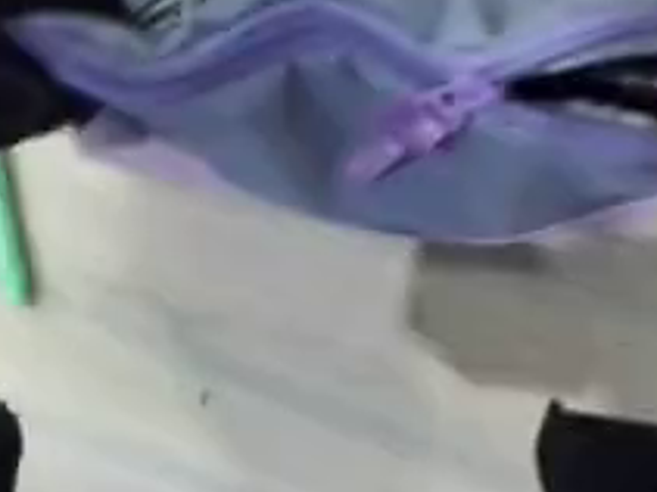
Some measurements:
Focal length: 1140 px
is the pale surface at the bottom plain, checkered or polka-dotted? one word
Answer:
plain
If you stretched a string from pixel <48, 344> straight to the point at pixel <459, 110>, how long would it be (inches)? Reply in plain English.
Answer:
Going straight from pixel <48, 344> to the point at pixel <459, 110> covers 8.9 inches.
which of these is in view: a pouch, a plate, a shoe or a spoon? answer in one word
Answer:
pouch
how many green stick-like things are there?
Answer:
just one
